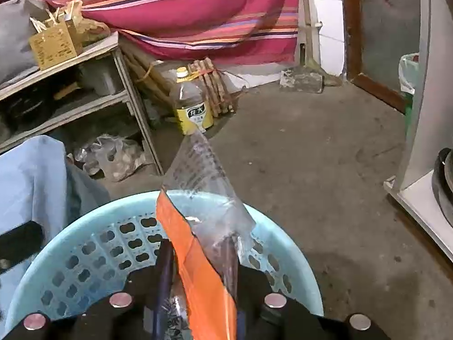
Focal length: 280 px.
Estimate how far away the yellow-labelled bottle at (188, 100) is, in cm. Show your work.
True span ~ 14.5 cm
Endpoints: (173, 105), (205, 95)
Span in pixels = sqrt((205 - 173)**2 + (105 - 95)**2) = 34 px
Distance from the camera = focal length * true span / span in pixels = 280 * 14.5 / 34 = 119.4 cm
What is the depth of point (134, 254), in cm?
30.2
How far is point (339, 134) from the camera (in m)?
1.09
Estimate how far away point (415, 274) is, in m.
0.57
